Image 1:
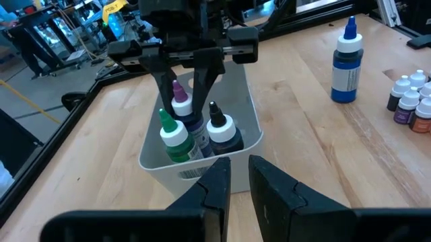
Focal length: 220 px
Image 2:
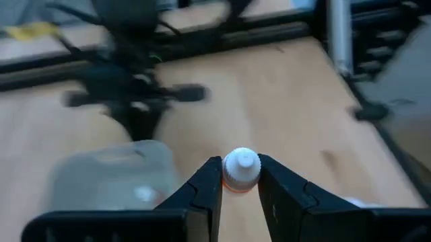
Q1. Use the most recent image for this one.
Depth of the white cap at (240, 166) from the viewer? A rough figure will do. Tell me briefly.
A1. Approximately 9 centimetres.

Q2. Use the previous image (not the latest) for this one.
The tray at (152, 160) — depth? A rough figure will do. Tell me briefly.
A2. 25 centimetres from the camera.

